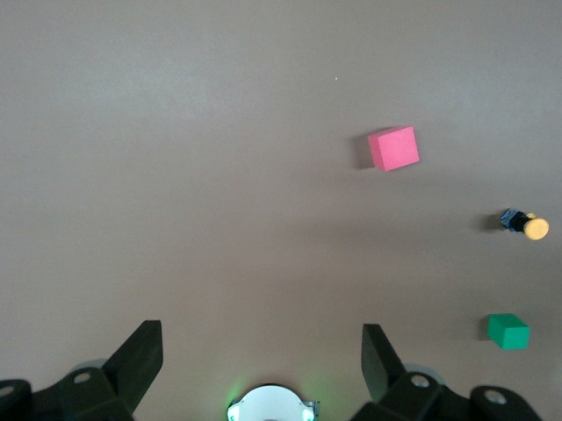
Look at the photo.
the pink cube at pixel (392, 146) real width ... 7.4 cm
farther of the pink cube at pixel (392, 146) and the green cube at pixel (507, 331) ... the green cube
